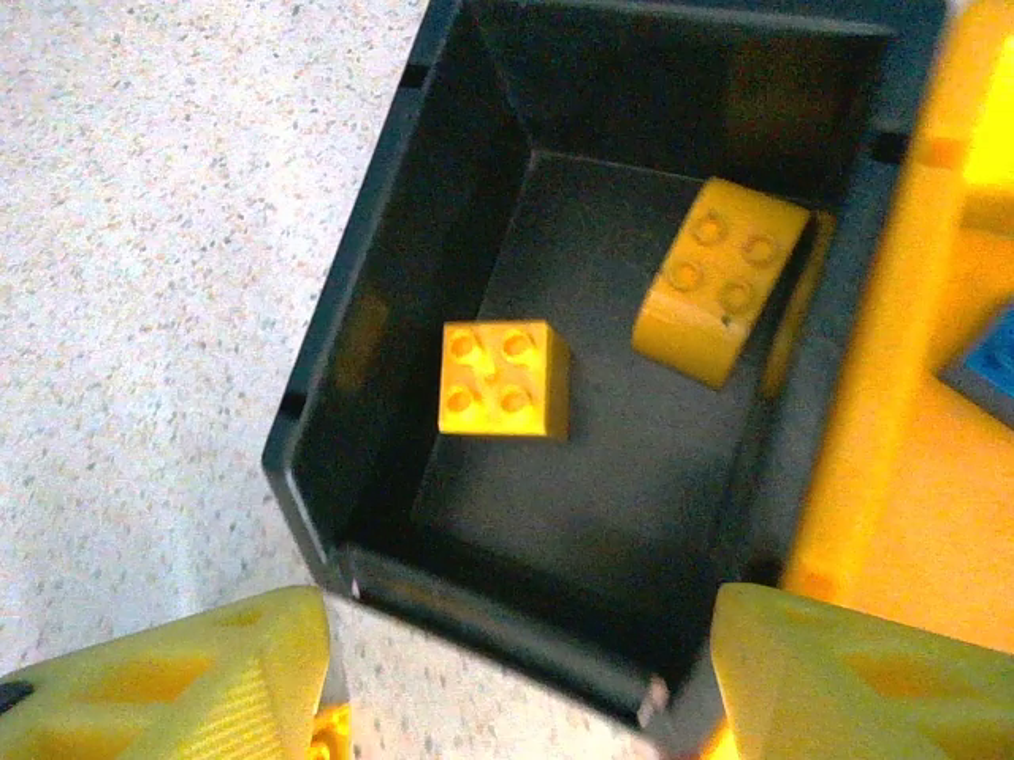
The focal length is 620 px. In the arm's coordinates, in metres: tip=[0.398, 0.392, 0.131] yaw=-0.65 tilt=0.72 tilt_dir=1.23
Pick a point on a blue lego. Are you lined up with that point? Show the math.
Blue lego: at (989, 366)
Where the gripper would land if it went straight down: (608, 566)
Offset right in the picture ≈ 0.107 m
Offset up in the picture ≈ 0.052 m
Picture right, in the arm's axes = (cos(yaw), sin(yaw)) = (cos(-0.65), sin(-0.65)) = (0.796, -0.605)
Picture up, in the arm's axes = (-sin(yaw), cos(yaw)) = (0.605, 0.796)
Move = offset right * picture right + offset up * picture up = 0.107 * (0.796, -0.605) + 0.052 * (0.605, 0.796) = (0.117, -0.023) m
Goal = tip + move = (0.398, 0.392) + (0.117, -0.023) = (0.515, 0.369) m
Distance to move = sqrt(0.117^2 + (-0.023)^2) = 0.119 m
Lined up (within 0.02 m)? 0.119 >= 0.02, so no
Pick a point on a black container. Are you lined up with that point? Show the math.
Black container: at (341, 414)
Where the gripper would land if it went straight down: (608, 566)
Offset right in the picture ≈ -0.060 m
Offset up in the picture ≈ 0.043 m
Picture right, in the arm's axes = (cos(yaw), sin(yaw)) = (cos(-0.65), sin(-0.65)) = (0.796, -0.605)
Picture up, in the arm's axes = (-sin(yaw), cos(yaw)) = (0.605, 0.796)
Move = offset right * picture right + offset up * picture up = -0.060 * (0.796, -0.605) + 0.043 * (0.605, 0.796) = (-0.022, 0.071) m
Goal = tip + move = (0.398, 0.392) + (-0.022, 0.071) = (0.376, 0.463) m
Distance to move = sqrt((-0.022)^2 + 0.071^2) = 0.074 m
Lined up (within 0.02 m)? 0.074 >= 0.02, so no
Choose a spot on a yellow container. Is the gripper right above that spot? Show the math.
Yellow container: at (889, 396)
Where the gripper would land if it went straight down: (608, 566)
Offset right in the picture ≈ 0.064 m
Offset up in the picture ≈ 0.036 m
Picture right, in the arm's axes = (cos(yaw), sin(yaw)) = (cos(-0.65), sin(-0.65)) = (0.796, -0.605)
Picture up, in the arm's axes = (-sin(yaw), cos(yaw)) = (0.605, 0.796)
Move = offset right * picture right + offset up * picture up = 0.064 * (0.796, -0.605) + 0.036 * (0.605, 0.796) = (0.073, -0.010) m
Goal = tip + move = (0.398, 0.392) + (0.073, -0.010) = (0.471, 0.382) m
Distance to move = sqrt(0.073^2 + (-0.010)^2) = 0.074 m
Lined up (within 0.02 m)? 0.074 >= 0.02, so no
